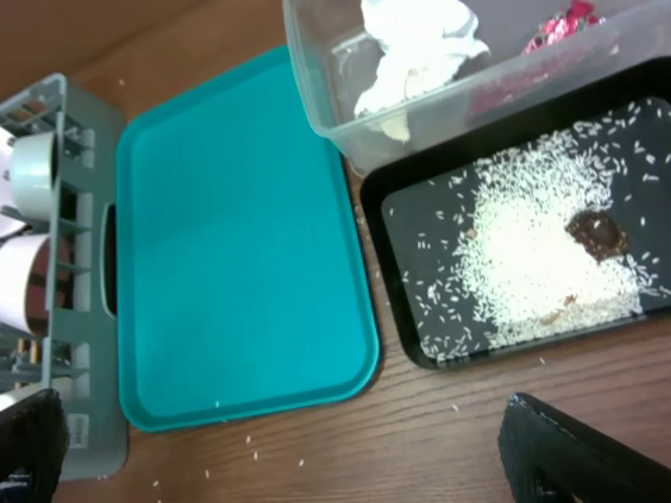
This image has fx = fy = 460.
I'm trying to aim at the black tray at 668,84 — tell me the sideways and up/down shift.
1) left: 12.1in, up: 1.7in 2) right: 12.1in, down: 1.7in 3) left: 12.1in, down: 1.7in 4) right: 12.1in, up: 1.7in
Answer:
4
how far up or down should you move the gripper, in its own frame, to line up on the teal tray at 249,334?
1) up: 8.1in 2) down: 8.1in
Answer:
2
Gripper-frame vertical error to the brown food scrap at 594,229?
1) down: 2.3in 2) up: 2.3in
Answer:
1
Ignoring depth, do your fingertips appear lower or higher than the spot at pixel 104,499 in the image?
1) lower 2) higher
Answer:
2
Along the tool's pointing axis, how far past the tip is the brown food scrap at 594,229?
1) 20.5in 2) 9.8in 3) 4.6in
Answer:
2
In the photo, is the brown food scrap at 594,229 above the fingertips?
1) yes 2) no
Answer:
1
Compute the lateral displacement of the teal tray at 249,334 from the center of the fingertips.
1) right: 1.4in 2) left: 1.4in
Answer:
2
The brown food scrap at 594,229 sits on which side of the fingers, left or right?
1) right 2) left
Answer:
1
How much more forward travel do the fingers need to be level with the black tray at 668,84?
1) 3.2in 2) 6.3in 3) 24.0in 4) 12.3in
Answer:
4
